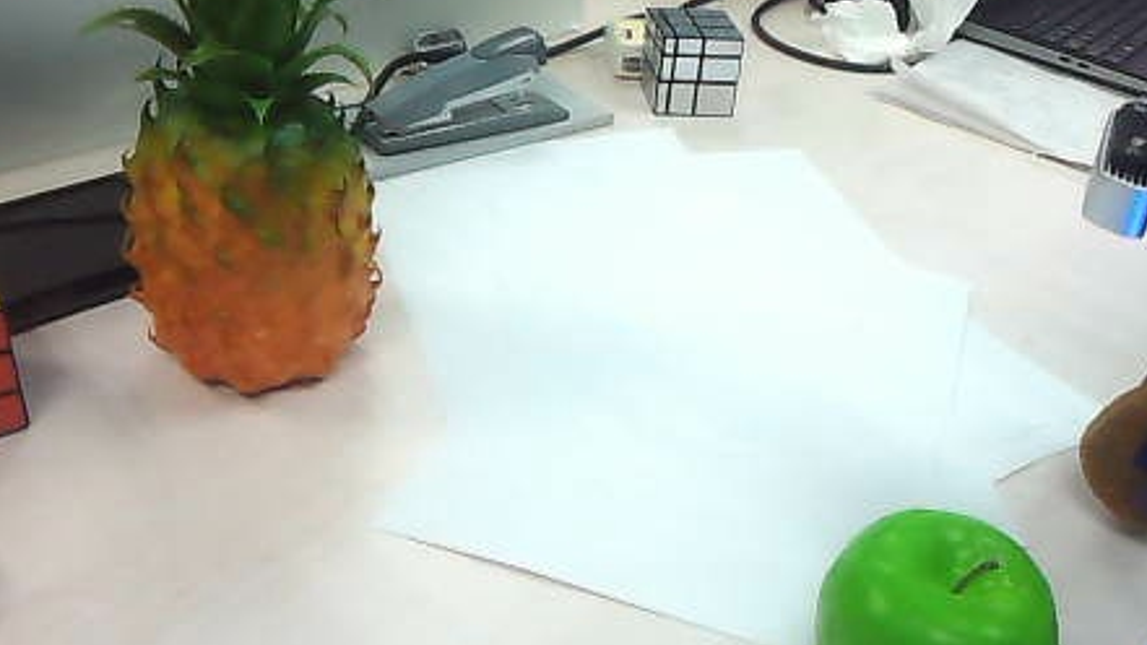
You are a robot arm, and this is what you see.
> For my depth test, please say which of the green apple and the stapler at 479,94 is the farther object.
the stapler
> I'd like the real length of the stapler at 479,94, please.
0.114 meters
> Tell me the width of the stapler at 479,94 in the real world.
0.049 meters
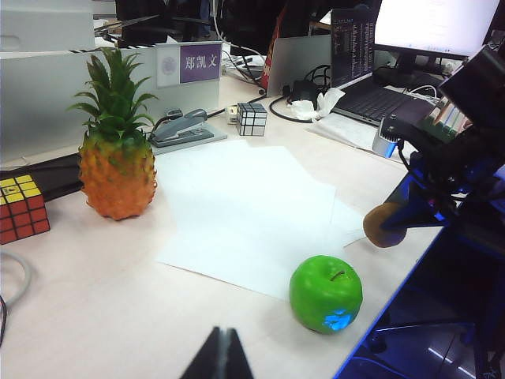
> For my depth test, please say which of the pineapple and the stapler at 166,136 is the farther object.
the stapler
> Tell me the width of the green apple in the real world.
0.076 meters
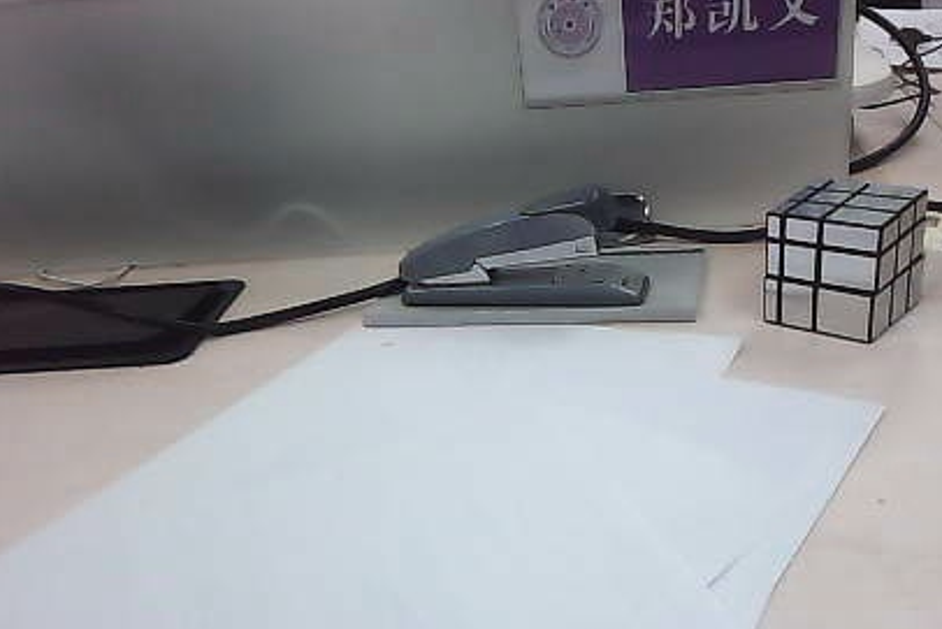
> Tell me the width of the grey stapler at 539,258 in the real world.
0.048 meters
